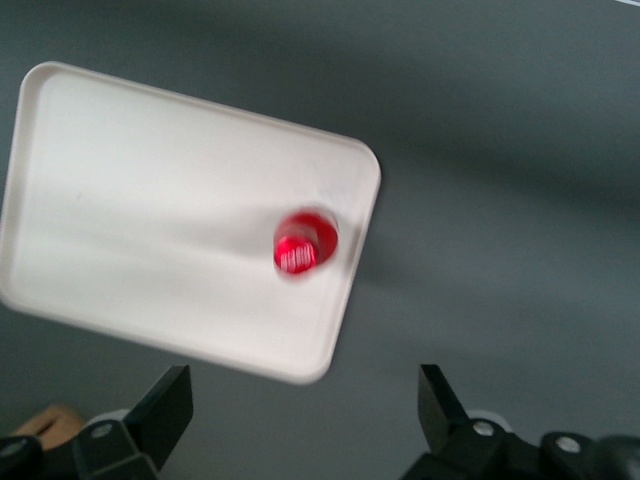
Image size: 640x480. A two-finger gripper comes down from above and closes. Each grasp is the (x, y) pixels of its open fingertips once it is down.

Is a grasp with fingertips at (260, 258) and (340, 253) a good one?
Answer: Yes

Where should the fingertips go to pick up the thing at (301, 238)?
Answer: [[296, 212], [316, 281]]

